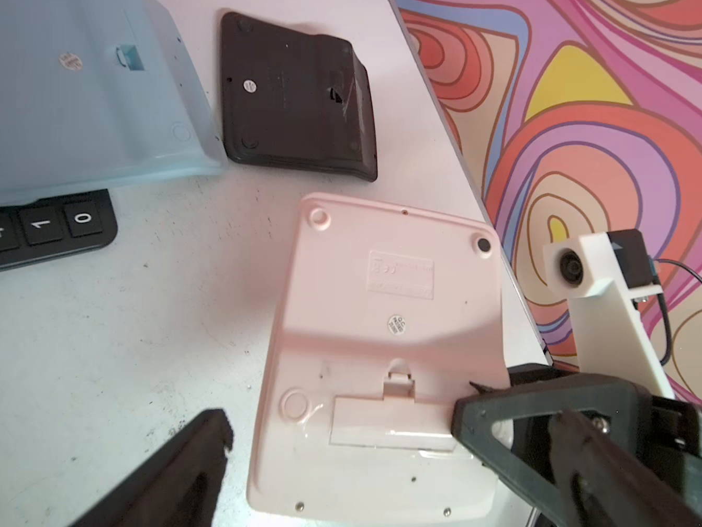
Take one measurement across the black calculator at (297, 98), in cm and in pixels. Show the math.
Physical size: about 11.6 cm
Opposite edges: (288, 169), (307, 33)
Size in pixels = sqrt((307 - 288)^2 + (169 - 33)^2) = 137 px
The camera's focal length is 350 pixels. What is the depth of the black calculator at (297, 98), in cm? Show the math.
Depth = focal length * physical size / size in pixels = 350 * 11.6 / 137 = 29.6 cm
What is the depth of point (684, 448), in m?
0.142
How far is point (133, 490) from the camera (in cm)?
6.9
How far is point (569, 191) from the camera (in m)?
0.459
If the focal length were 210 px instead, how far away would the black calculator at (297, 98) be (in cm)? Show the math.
Depth = focal length * physical size / size in pixels = 210 * 11.6 / 137 = 17.8 cm
